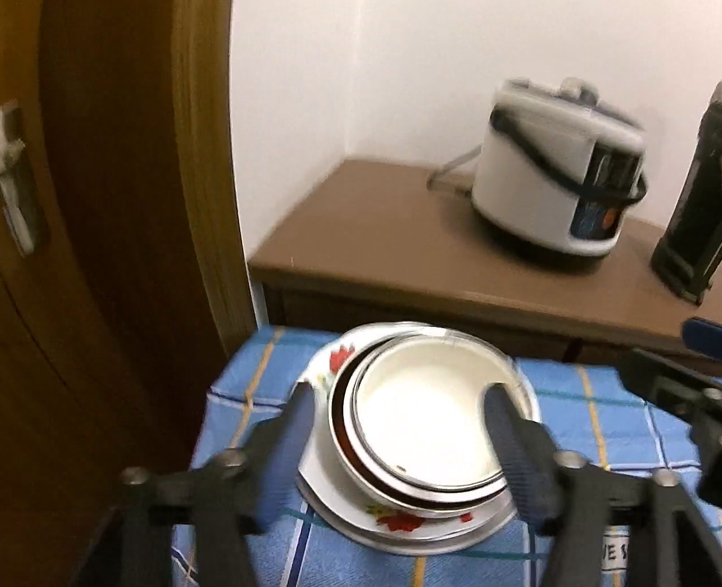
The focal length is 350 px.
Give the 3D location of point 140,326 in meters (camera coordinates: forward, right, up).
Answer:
(0.357, -0.266, -0.038)

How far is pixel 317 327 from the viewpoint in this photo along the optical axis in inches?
15.48

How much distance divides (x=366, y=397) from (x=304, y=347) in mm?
141

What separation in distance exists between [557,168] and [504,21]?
37.0 cm

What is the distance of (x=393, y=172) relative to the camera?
569 millimetres

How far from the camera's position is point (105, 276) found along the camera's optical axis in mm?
319

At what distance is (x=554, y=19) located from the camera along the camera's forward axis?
0.384m

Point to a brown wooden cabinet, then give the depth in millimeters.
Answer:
(383, 238), 398 millimeters

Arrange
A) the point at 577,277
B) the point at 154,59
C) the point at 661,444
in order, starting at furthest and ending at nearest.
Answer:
1. the point at 577,277
2. the point at 661,444
3. the point at 154,59

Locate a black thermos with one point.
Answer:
(712,192)

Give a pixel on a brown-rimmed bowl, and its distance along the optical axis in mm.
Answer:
[340, 419], 182 mm

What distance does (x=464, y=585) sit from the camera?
0.533 feet

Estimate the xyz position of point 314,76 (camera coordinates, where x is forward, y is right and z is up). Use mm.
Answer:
(398, -69, 287)

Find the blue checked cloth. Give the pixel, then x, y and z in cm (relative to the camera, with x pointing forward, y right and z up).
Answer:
(258,380), at (29.9, -9.4, -7.7)

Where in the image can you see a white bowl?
[422,419]

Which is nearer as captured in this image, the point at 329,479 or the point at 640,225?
the point at 329,479

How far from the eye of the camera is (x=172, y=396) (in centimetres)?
45.5

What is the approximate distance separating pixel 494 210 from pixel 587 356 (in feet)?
0.651

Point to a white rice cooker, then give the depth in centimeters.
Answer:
(558, 181), 28.5 centimeters

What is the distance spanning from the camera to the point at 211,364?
0.359 meters

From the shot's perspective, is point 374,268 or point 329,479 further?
point 374,268

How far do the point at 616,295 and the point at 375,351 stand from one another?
0.315 metres

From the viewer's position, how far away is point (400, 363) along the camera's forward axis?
0.209 m
